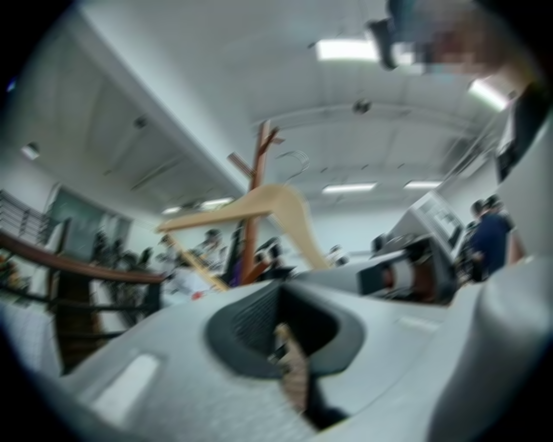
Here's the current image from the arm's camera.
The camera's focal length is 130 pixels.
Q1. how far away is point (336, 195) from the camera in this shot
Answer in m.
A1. I'd say 3.69 metres.

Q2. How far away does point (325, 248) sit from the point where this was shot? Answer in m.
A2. The depth is 3.75 metres.

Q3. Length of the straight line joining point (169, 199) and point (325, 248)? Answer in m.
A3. Best guess: 6.33 metres.

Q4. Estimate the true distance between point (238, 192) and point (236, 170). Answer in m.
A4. It's about 0.32 metres.

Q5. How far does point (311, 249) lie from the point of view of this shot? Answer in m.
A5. 0.13 metres from the camera.

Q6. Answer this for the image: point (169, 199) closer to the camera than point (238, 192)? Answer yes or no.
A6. no

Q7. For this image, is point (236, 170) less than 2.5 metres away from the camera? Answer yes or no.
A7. yes

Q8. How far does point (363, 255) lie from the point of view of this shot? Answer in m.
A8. The depth is 3.37 metres.

